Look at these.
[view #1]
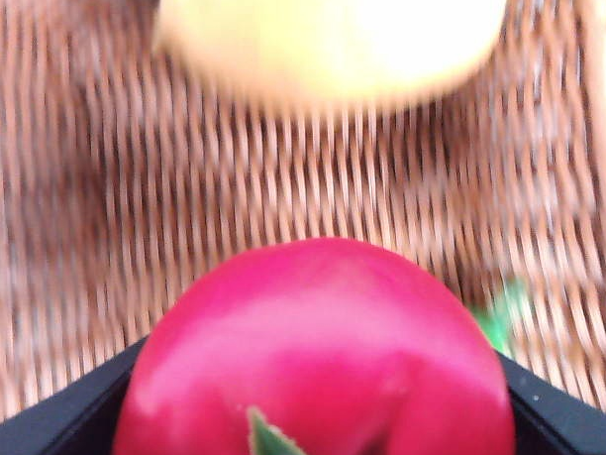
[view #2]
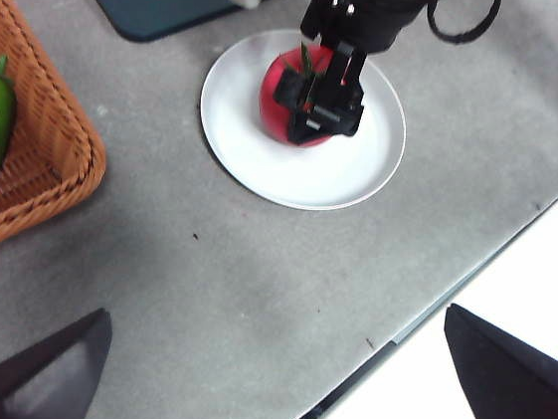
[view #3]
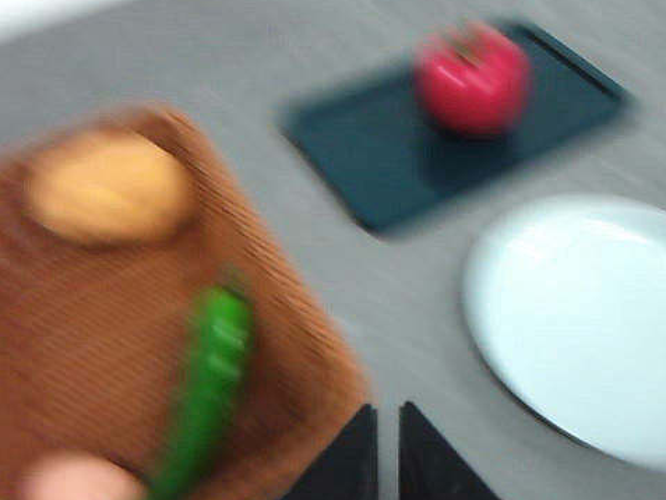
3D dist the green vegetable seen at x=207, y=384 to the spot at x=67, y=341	117 millimeters
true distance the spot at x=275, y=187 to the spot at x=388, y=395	198 millimeters
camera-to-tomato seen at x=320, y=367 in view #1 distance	68 millimeters
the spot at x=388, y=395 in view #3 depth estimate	372 millimeters
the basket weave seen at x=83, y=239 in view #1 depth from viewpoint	160 millimeters
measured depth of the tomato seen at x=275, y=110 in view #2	366 millimeters
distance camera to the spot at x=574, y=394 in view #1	135 millimeters
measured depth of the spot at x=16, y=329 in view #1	135 millimeters
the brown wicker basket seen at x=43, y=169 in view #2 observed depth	345 millimeters
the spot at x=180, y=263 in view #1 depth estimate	171 millimeters
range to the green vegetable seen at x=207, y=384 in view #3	350 millimeters
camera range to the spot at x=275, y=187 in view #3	496 millimeters
